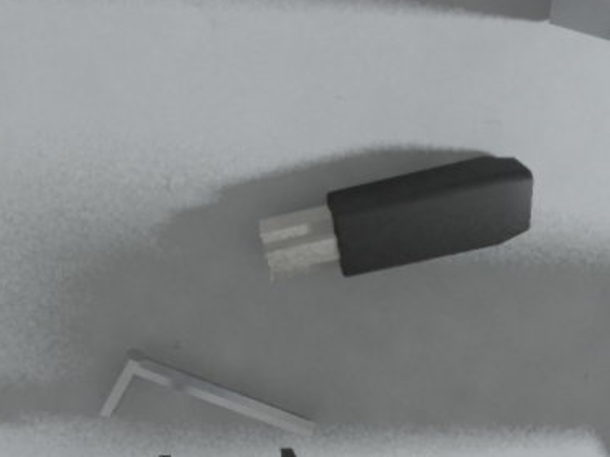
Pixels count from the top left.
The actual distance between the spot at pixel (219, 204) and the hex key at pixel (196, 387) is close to 50 millimeters.
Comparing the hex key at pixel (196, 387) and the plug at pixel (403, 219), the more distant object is the hex key.
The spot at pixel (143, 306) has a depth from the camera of 125 millimeters.
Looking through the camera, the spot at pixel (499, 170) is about 109 millimeters away.
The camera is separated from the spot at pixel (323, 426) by 150 millimeters.
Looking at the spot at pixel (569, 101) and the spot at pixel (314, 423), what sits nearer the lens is the spot at pixel (569, 101).
